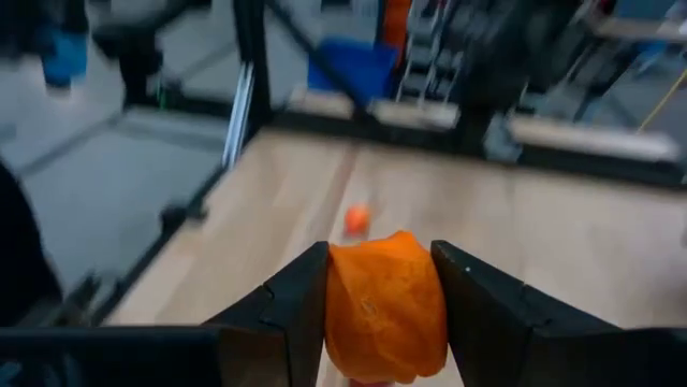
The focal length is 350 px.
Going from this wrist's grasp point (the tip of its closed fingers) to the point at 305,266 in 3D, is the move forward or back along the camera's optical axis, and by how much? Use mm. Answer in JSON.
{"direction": "back", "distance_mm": 26}

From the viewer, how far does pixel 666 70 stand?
326.9 centimetres

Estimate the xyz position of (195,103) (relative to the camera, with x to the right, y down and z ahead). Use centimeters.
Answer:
(-27.9, -17.3, 64.8)

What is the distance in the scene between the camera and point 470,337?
0.257 feet

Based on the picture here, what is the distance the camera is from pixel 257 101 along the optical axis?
0.591 meters

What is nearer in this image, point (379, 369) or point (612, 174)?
point (379, 369)

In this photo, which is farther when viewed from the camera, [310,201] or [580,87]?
[310,201]

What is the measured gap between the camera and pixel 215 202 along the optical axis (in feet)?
1.549

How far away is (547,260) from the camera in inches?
16.52

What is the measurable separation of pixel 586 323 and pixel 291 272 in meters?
0.058

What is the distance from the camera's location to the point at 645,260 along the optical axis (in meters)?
0.426

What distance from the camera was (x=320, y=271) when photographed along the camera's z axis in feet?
0.277

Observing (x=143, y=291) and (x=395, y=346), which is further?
(x=143, y=291)

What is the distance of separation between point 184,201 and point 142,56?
316mm

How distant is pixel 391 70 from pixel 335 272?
229.7cm

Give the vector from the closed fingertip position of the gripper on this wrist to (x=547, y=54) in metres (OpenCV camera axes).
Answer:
(0.170, -0.145, 0.198)

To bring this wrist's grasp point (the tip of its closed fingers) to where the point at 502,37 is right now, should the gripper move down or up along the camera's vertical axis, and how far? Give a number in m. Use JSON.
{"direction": "up", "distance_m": 0.166}

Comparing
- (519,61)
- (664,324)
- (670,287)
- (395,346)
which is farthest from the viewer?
(670,287)

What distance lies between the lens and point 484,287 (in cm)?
7.3

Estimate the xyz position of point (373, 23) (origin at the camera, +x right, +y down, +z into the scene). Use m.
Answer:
(0.199, -1.229, 2.464)

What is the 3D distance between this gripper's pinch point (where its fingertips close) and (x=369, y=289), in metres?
0.021

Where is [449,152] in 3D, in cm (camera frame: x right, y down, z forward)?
(17.4, -7.3, 57.9)

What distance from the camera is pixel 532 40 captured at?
31.2 centimetres

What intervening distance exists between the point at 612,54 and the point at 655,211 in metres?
0.284

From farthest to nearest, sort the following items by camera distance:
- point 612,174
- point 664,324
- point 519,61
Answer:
point 612,174 → point 664,324 → point 519,61

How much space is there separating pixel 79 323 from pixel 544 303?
0.375 metres

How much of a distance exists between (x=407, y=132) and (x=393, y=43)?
212.9 centimetres
